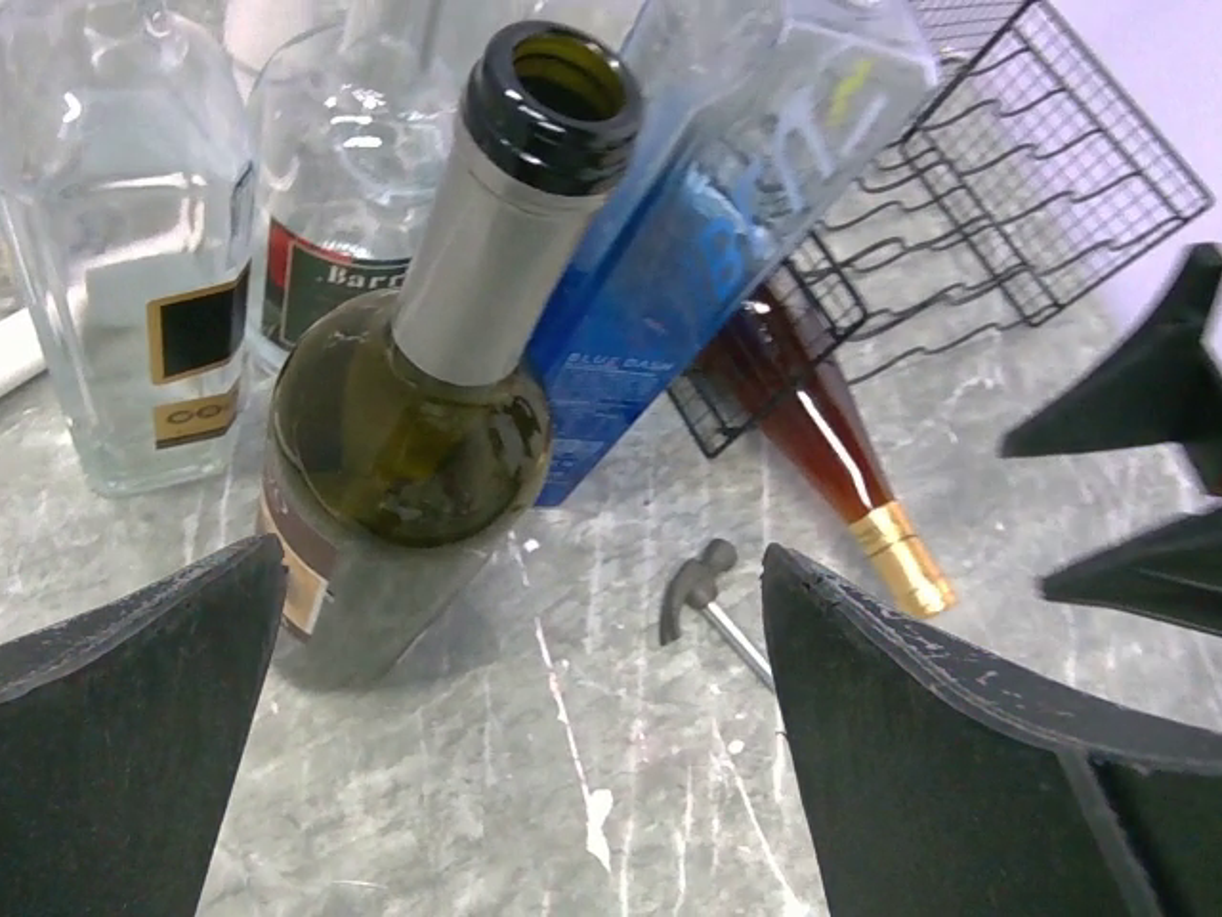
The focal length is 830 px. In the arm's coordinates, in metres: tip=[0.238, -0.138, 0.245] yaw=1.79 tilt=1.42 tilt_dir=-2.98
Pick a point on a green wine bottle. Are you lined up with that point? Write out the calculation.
Green wine bottle: pixel (407, 447)
Spot straight below the gripper: (334, 765)
Offset right in the picture ≈ -0.018 m (measured parallel to the ground, though from here the point appears right of the landing spot)
Offset up in the picture ≈ 0.036 m
Picture right, in the arm's axes = (cos(yaw), sin(yaw)) = (cos(1.79), sin(1.79)) = (-0.217, 0.976)
Picture up, in the arm's axes = (-sin(yaw), cos(yaw)) = (-0.976, -0.217)
Move = offset right * picture right + offset up * picture up = -0.018 * (-0.217, 0.976) + 0.036 * (-0.976, -0.217) = (-0.031, -0.025) m
New position = tip + move = (0.238, -0.138) + (-0.031, -0.025) = (0.207, -0.163) m
Distance to move = sqrt((-0.031)^2 + (-0.025)^2) = 0.040 m
Lined up (within 0.02 m)? 0.040 >= 0.02, so no
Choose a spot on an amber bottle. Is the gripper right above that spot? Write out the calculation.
Amber bottle: pixel (785, 390)
Spot straight below the gripper: (334, 765)
Offset right in the picture ≈ 0.207 m
Offset up in the picture ≈ 0.202 m
Picture right, in the arm's axes = (cos(yaw), sin(yaw)) = (cos(1.79), sin(1.79)) = (-0.217, 0.976)
Picture up, in the arm's axes = (-sin(yaw), cos(yaw)) = (-0.976, -0.217)
Move = offset right * picture right + offset up * picture up = 0.207 * (-0.217, 0.976) + 0.202 * (-0.976, -0.217) = (-0.242, 0.158) m
New position = tip + move = (0.238, -0.138) + (-0.242, 0.158) = (-0.004, 0.020) m
Distance to move = sqrt((-0.242)^2 + 0.158^2) = 0.289 m
Lined up (within 0.02 m)? 0.289 >= 0.02, so no
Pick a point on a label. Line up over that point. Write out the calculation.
Label: pixel (189, 421)
Spot straight below the gripper: (334, 765)
Offset right in the picture ≈ -0.080 m
Offset up in the picture ≈ 0.113 m
Picture right, in the arm's axes = (cos(yaw), sin(yaw)) = (cos(1.79), sin(1.79)) = (-0.217, 0.976)
Picture up, in the arm's axes = (-sin(yaw), cos(yaw)) = (-0.976, -0.217)
Move = offset right * picture right + offset up * picture up = -0.080 * (-0.217, 0.976) + 0.113 * (-0.976, -0.217) = (-0.093, -0.103) m
New position = tip + move = (0.238, -0.138) + (-0.093, -0.103) = (0.145, -0.241) m
Distance to move = sqrt((-0.093)^2 + (-0.103)^2) = 0.139 m
Lined up to begin with (within 0.02 m)? 0.139 >= 0.02, so no
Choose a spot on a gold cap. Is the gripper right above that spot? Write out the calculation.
Gold cap: pixel (904, 564)
Spot straight below the gripper: (334, 765)
Offset right in the picture ≈ 0.273 m
Offset up in the picture ≈ 0.112 m
Picture right, in the arm's axes = (cos(yaw), sin(yaw)) = (cos(1.79), sin(1.79)) = (-0.217, 0.976)
Picture up, in the arm's axes = (-sin(yaw), cos(yaw)) = (-0.976, -0.217)
Move = offset right * picture right + offset up * picture up = 0.273 * (-0.217, 0.976) + 0.112 * (-0.976, -0.217) = (-0.169, 0.242) m
New position = tip + move = (0.238, -0.138) + (-0.169, 0.242) = (0.069, 0.104) m
Distance to move = sqrt((-0.169)^2 + 0.242^2) = 0.295 m
Lined up (within 0.02 m)? 0.295 >= 0.02, so no
